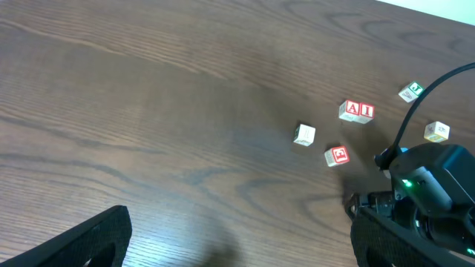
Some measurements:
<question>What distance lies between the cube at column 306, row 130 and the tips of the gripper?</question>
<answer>0.39 m</answer>
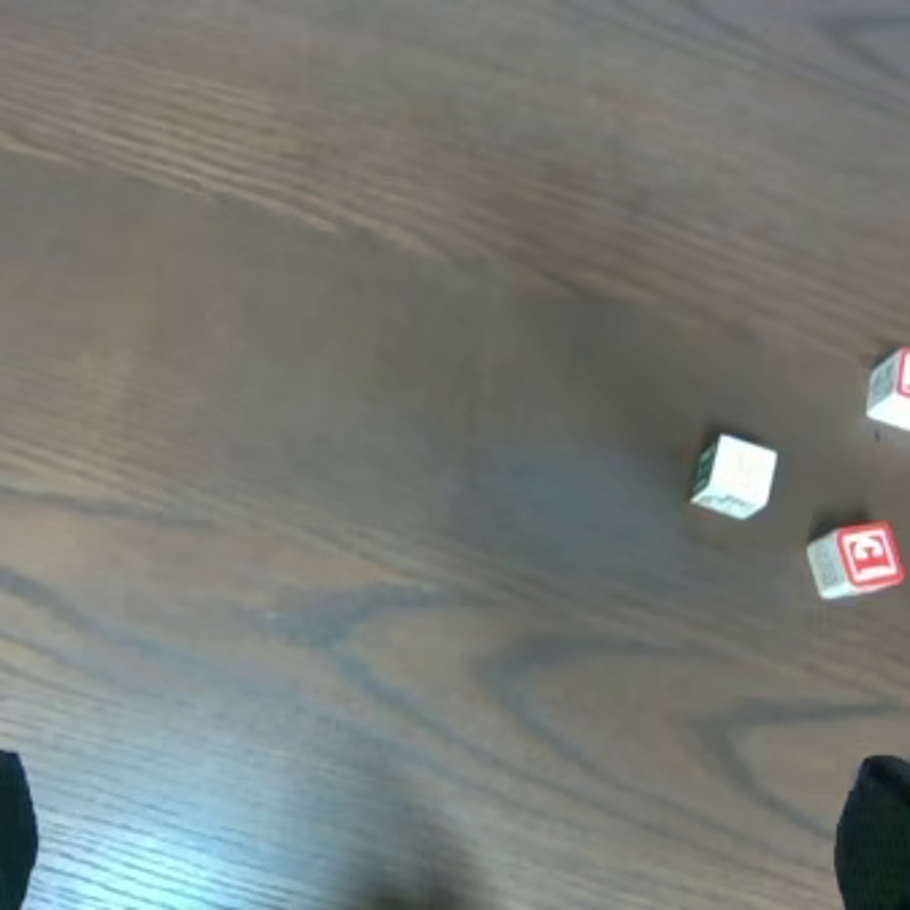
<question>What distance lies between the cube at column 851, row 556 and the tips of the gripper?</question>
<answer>0.40 m</answer>
